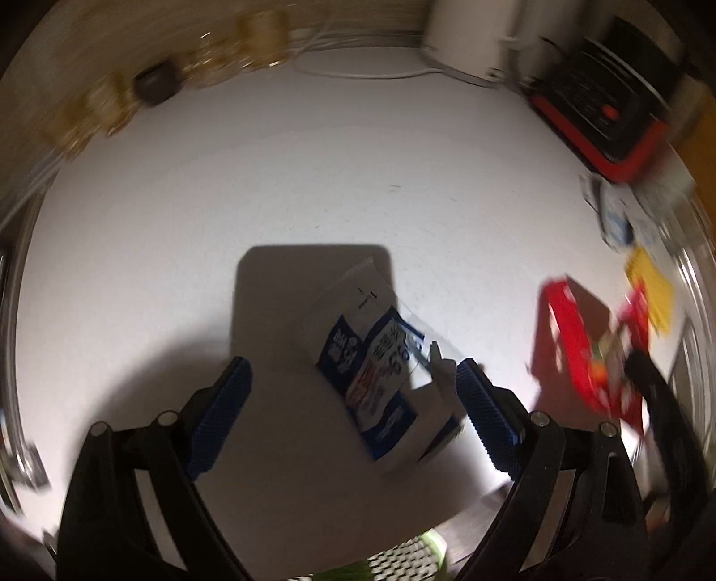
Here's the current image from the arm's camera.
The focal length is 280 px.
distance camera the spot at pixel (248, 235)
From where the picture was taken, the spot at pixel (248, 235) is about 17.0cm away.
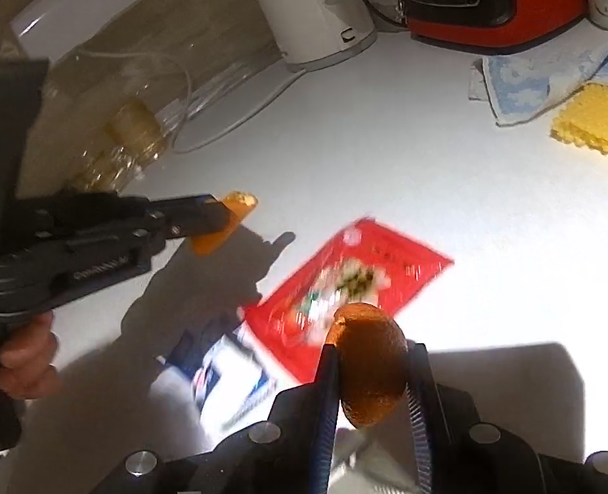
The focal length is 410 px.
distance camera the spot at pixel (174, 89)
From where the picture was taken, the spot at pixel (174, 89) is about 62.2cm away.
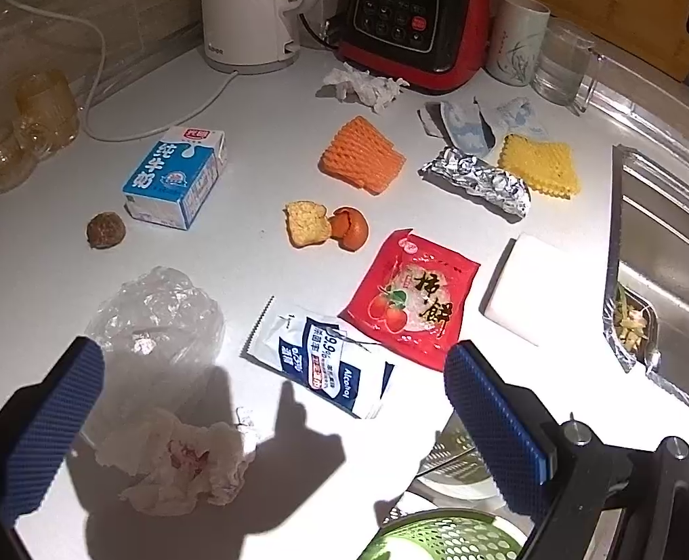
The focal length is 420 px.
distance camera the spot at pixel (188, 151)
From where the picture was taken, the spot at pixel (188, 151) is about 37.1cm away.
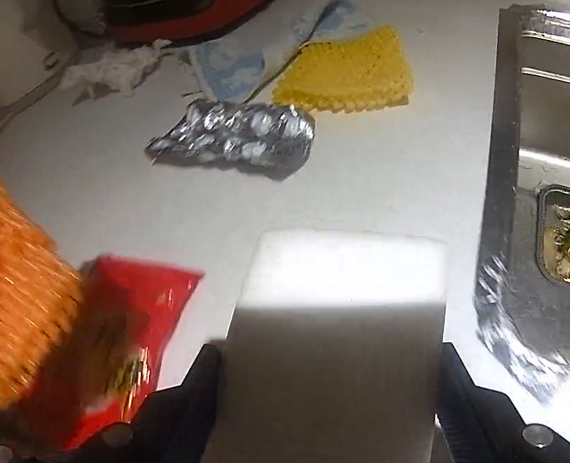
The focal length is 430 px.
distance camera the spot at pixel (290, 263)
From where the picture was taken, the spot at pixel (290, 263) is about 12.7cm away.
